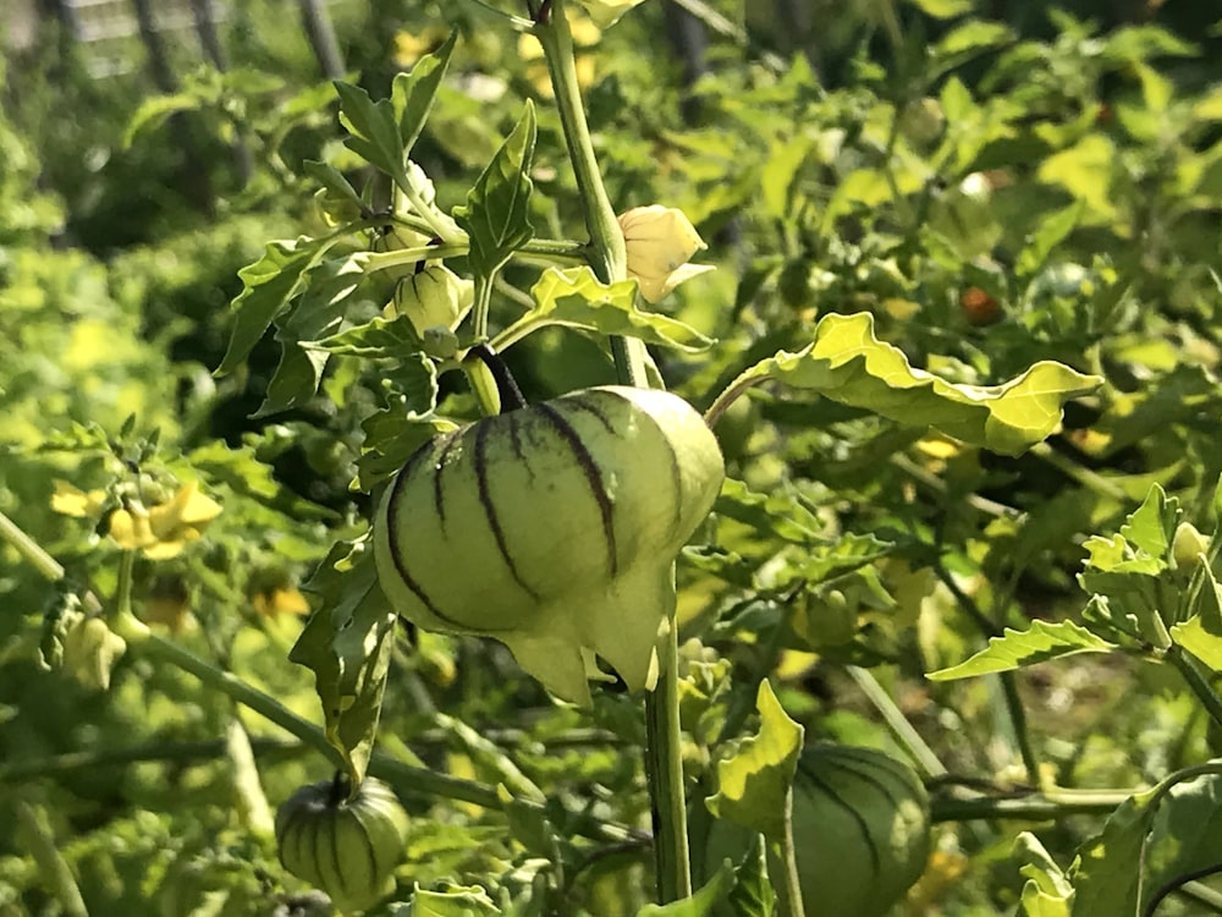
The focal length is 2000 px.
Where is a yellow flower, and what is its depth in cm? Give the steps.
Position in the image: (164, 523)
Endpoints: (111, 537), (219, 506)
Span in pixels = √((219 - 111)² + (537 - 506)²) = 112 px
Real span ≈ 2.1 cm
Distance = focal length × real span / span in pixels = 2000 × 2.1 / 112 = 37.5 cm
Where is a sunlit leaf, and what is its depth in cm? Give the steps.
Position in the image: (920, 390)
Endpoints: (744, 372), (1060, 416)
Span in pixels = √((1060 - 744)² + (416 - 372)²) = 319 px
Real span ≈ 4.0 cm
Distance = focal length × real span / span in pixels = 2000 × 4.0 / 319 = 25.1 cm
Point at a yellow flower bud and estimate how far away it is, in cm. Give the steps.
Position in the image: (660, 248)
Endpoints: (649, 206), (671, 289)
Span in pixels = √((671 - 649)² + (289 - 206)²) = 86 px
Real span ≈ 1.2 cm
Distance = focal length × real span / span in pixels = 2000 × 1.2 / 86 = 27.9 cm
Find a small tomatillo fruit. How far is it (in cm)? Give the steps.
Position in the image: (554, 531)
Endpoints: (385, 592), (722, 467)
Span in pixels = √((722 - 385)² + (592 - 467)²) = 359 px
Real span ≈ 4.3 cm
Distance = focal length × real span / span in pixels = 2000 × 4.3 / 359 = 24.0 cm
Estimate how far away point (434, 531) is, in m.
0.240
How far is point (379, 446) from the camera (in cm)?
26.8
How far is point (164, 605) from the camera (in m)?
0.463
